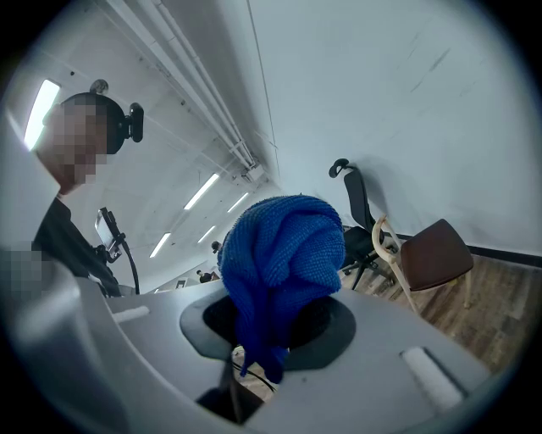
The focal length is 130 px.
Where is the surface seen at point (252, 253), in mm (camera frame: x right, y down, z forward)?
(-10, 21, 72)

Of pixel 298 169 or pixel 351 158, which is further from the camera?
pixel 298 169

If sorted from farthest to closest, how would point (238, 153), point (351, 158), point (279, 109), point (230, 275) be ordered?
point (238, 153), point (279, 109), point (351, 158), point (230, 275)

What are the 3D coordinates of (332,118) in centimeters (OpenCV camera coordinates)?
(46.4, -74.0, 77.9)

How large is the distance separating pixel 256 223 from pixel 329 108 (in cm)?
110.4

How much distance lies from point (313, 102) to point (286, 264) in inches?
47.11

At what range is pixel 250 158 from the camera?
11.910 feet

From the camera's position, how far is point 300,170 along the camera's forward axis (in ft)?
7.393

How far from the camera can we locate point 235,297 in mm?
65

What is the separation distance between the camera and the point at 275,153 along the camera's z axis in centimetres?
252.9

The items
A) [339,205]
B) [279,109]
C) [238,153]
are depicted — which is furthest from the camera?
[238,153]

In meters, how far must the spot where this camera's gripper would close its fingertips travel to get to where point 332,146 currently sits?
1.322

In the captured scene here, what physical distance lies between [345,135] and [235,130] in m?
1.910

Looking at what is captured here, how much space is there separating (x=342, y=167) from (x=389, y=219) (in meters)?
0.750

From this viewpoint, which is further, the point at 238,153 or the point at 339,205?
the point at 238,153

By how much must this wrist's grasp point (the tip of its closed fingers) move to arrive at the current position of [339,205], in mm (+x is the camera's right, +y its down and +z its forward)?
(1145, -229, 1890)

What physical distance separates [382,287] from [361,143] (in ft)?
4.042

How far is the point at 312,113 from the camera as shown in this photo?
0.895m

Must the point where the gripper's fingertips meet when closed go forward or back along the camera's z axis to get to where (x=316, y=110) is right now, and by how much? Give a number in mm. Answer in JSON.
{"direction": "forward", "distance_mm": 731}

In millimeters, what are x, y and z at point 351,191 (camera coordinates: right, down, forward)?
(783, -234, 1115)

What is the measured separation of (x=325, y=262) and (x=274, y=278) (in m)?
0.031

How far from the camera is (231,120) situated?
171.5cm

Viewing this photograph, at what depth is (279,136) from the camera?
5.893ft

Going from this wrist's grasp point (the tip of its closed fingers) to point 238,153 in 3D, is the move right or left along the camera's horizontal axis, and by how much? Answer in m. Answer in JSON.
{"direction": "left", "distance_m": 0.761}

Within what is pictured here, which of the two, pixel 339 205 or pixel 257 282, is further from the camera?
pixel 339 205

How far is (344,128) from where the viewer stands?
773 mm

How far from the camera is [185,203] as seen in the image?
368.4 centimetres
